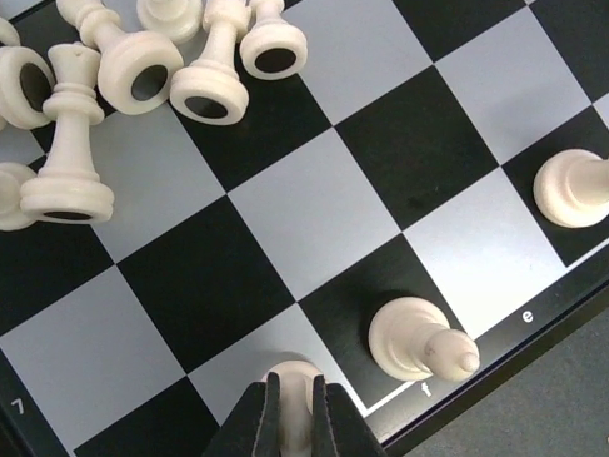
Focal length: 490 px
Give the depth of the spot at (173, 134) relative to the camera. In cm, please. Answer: 11.9 cm.
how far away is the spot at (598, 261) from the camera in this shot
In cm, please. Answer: 12.8 cm.
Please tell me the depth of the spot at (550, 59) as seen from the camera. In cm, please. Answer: 13.1 cm.
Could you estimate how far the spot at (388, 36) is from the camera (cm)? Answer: 12.7 cm.
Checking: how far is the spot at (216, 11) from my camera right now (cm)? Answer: 11.4 cm.
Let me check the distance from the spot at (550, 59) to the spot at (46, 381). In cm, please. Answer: 15.1 cm.
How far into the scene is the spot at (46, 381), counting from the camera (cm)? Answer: 11.2 cm.
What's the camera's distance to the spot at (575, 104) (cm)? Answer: 13.1 cm.
